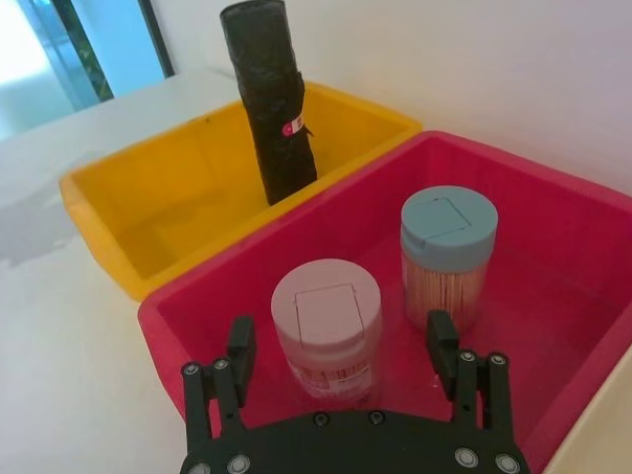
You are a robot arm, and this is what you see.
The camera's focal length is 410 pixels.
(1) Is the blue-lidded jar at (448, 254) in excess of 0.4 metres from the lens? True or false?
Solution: False
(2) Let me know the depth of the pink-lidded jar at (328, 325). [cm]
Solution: 17.4
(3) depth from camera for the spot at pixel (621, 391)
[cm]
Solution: 20.8
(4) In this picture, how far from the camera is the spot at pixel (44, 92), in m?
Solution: 2.091
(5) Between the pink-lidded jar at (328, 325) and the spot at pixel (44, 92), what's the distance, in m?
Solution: 2.489
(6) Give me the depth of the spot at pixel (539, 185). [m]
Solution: 0.254
